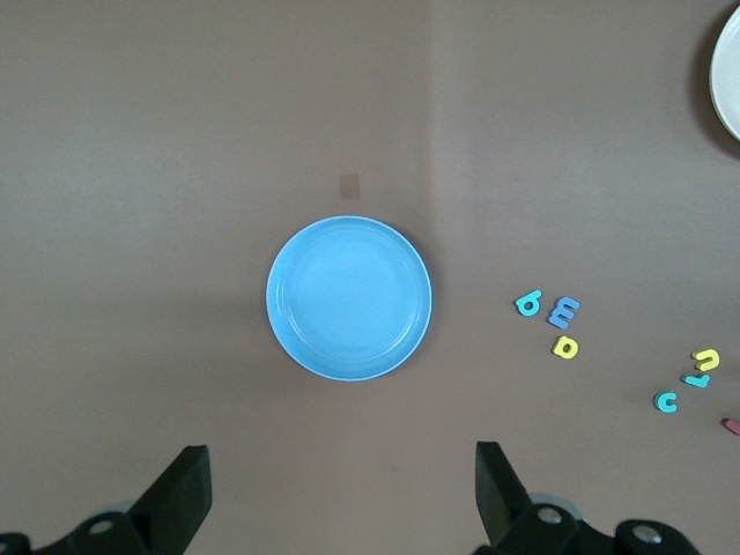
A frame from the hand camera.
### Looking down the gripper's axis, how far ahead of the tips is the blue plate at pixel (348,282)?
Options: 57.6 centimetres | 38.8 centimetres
38.8 centimetres

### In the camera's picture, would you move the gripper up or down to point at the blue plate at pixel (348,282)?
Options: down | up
up

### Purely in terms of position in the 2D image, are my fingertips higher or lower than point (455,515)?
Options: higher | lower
higher

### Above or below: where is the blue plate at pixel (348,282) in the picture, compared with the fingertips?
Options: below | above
above

